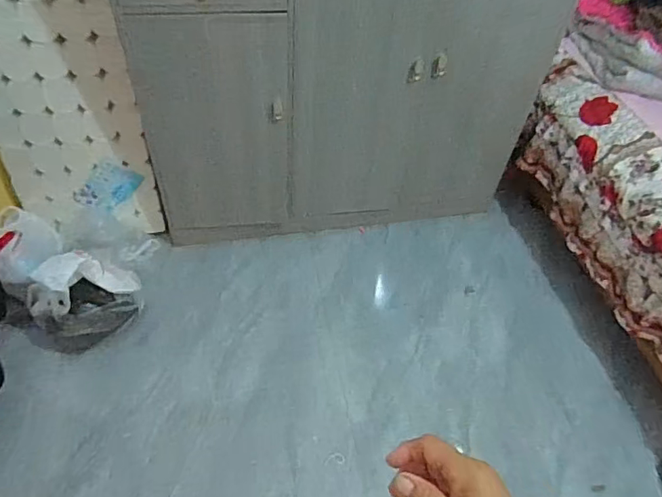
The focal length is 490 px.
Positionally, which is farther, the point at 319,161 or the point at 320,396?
the point at 319,161

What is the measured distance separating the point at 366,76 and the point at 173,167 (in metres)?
0.672

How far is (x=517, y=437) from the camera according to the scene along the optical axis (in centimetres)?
137.2

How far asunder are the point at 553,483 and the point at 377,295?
0.702 meters

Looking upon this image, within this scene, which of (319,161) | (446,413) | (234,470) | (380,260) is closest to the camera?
(234,470)

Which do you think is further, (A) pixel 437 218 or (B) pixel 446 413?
(A) pixel 437 218

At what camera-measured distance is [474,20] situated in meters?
1.324

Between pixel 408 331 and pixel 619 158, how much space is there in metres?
0.811

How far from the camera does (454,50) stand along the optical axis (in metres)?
1.374

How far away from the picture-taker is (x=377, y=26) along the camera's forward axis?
4.204 ft

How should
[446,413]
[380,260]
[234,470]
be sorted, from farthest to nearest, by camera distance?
[380,260]
[446,413]
[234,470]

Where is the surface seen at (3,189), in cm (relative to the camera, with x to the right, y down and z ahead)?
(-98.2, -17.9, 145.2)

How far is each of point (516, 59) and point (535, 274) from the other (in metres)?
0.716

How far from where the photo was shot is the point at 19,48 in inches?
50.74

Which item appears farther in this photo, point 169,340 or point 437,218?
point 437,218

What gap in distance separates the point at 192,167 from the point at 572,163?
48.52 inches

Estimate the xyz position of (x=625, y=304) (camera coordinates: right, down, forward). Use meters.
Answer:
(0.849, 0.158, 1.410)

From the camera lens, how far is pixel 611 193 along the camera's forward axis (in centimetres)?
142.0

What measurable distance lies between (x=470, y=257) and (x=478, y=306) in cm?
19.6

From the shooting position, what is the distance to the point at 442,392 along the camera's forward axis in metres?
1.430

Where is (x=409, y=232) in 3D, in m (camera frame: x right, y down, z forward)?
(0.290, -0.063, 1.795)

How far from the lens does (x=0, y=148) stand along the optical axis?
1396mm

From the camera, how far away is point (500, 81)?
1.486 m
